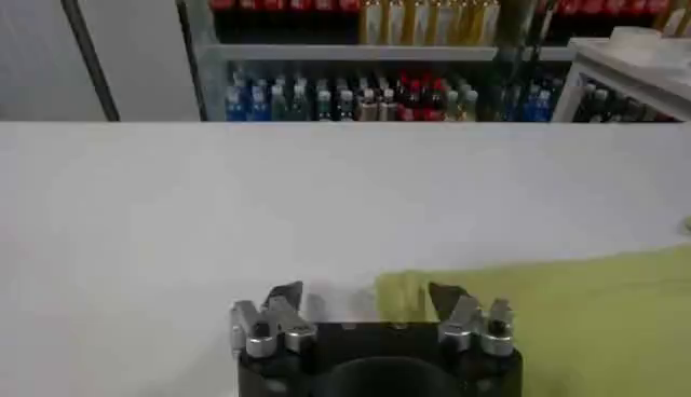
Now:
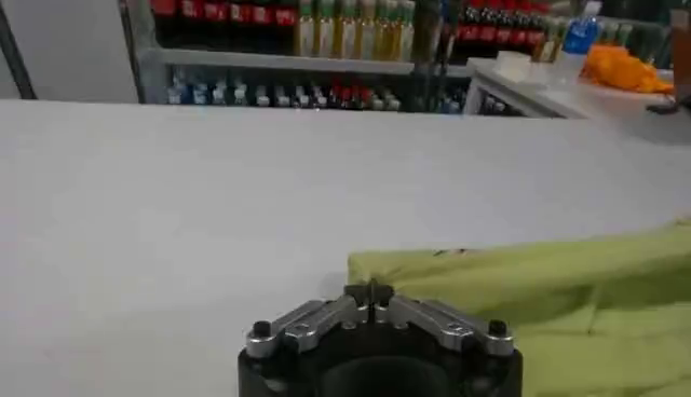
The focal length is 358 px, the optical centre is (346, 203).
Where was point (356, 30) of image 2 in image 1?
[430, 12]
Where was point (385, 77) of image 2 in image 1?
[463, 64]
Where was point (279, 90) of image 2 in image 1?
[341, 83]
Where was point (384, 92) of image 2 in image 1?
[460, 81]
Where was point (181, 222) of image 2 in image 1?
[217, 321]
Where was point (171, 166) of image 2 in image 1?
[211, 216]
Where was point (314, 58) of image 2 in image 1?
[381, 47]
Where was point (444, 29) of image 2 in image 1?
[539, 3]
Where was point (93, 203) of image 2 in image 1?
[107, 281]
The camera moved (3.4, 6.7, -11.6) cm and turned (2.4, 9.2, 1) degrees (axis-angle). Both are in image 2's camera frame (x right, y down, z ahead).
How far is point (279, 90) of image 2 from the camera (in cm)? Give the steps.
Match in image 1: (341, 83)
Lens distortion: small
Corrected for the turn = (341, 83) rotated by (-2.4, -9.2, -1) degrees = (281, 98)
Disparity in y = 98 - 90 = 8 px, too small to triangulate
Depth ≈ 137.4 cm
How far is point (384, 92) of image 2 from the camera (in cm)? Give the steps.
Match in image 1: (460, 81)
Lens distortion: small
Corrected for the turn = (460, 81) rotated by (-2.4, -9.2, -1) degrees = (396, 100)
Disparity in x = 396 - 384 = 12 px
Pixels from centre = 396 - 346 = 50 px
Depth = (focal length × move right - pixels from centre × move ahead) / disparity = (358 × 3.4 - 50 × (-11.6)) / 12 = (1217.2 - (-580)) / 12 = 1797.2 / 12 = 149.8 cm
